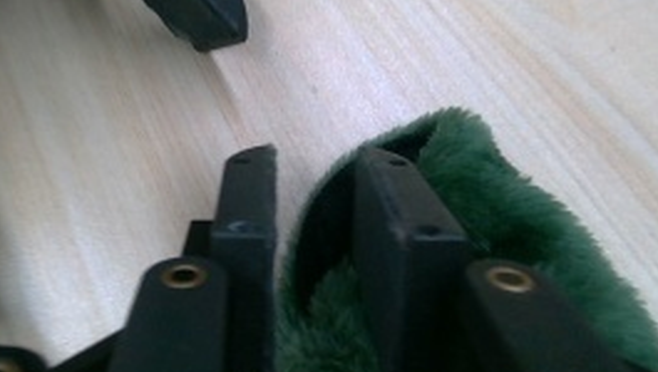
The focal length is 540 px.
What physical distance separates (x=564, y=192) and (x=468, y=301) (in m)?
0.070

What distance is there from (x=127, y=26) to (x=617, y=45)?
12.3cm

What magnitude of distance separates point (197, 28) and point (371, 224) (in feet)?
0.226

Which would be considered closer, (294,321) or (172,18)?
(294,321)

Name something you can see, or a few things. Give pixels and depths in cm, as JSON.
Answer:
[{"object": "cloth", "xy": [530, 214], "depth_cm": 8.3}]

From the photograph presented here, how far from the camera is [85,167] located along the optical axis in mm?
120

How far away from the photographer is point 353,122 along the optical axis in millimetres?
128

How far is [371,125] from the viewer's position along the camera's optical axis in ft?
0.421

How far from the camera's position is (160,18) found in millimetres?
124

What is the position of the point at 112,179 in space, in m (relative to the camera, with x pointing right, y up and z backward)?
(-0.050, 0.001, -0.119)

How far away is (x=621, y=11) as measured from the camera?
14.4 cm

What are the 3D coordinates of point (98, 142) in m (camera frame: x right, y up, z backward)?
(-0.055, 0.010, -0.122)

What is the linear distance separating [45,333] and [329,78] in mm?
85

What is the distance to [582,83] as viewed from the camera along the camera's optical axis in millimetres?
136

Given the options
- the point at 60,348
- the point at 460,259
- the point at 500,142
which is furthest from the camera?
the point at 500,142

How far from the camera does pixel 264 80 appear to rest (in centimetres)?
13.0

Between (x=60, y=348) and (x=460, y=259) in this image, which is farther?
(x=60, y=348)

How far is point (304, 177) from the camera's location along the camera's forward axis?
0.123 meters
